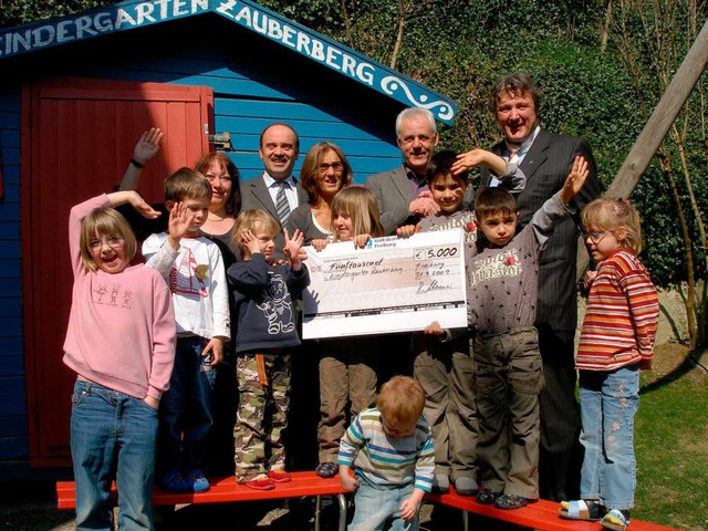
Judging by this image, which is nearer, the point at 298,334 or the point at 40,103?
the point at 298,334

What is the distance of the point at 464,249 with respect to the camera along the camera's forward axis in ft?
15.1

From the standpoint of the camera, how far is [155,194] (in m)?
6.02

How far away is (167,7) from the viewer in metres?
5.75

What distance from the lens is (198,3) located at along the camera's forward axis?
19.1ft

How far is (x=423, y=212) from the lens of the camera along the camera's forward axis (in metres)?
4.76

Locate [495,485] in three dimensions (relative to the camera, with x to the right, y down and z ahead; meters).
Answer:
(0.80, 1.24, 4.40)

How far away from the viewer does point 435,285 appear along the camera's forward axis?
15.3 feet

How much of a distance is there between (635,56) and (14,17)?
1036 cm

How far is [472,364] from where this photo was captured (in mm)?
4590

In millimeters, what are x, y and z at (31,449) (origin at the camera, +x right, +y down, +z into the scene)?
(-2376, 1357, 5738)

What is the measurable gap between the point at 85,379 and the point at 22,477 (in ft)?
7.76

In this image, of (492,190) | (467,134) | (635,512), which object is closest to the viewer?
(492,190)

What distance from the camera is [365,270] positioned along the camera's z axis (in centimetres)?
481

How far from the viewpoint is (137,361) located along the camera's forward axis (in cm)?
403

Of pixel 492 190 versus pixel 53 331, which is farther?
pixel 53 331

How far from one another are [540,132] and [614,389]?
1.69 metres

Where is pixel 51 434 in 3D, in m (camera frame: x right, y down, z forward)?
(-2.24, 1.25, 5.78)

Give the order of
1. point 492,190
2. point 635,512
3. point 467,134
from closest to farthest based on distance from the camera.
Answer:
point 492,190
point 635,512
point 467,134

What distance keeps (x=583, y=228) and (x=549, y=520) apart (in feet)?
5.21

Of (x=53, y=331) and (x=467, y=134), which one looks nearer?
(x=53, y=331)

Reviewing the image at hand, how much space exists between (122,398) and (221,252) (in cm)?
112

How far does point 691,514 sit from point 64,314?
4.72 meters
